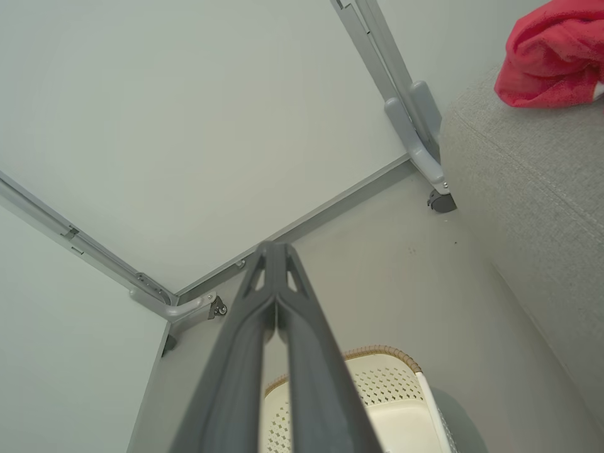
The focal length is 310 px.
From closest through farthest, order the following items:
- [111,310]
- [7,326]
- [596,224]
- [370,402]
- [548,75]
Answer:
[596,224] → [548,75] → [370,402] → [7,326] → [111,310]

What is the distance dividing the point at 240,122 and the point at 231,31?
7.89 inches

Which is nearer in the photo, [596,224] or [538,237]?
[596,224]

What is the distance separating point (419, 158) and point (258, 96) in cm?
43.4

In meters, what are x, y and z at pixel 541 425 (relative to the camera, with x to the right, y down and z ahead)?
(0.318, 0.265, 0.433)

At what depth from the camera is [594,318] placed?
24.4 centimetres

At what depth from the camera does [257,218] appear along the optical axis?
952 millimetres

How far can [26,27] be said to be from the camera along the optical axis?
1.939ft

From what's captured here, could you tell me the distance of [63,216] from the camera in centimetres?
87.8

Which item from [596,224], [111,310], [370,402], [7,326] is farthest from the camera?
[111,310]

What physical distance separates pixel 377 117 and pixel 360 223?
28.8 cm

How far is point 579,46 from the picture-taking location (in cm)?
23.6

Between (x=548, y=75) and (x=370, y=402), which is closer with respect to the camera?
(x=548, y=75)

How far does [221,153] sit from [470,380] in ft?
2.371

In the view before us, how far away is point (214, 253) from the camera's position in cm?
102.1

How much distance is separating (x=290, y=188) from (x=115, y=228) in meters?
0.577

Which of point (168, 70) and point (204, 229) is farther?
point (204, 229)

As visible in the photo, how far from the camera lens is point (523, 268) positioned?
0.338 metres

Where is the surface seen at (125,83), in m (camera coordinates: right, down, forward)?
(-0.423, -0.345, 0.688)

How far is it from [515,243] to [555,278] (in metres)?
0.059

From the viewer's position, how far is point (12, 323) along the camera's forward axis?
0.612 meters

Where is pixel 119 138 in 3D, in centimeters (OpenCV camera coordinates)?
(-48.2, -23.6, 76.0)

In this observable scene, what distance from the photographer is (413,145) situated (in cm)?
83.4
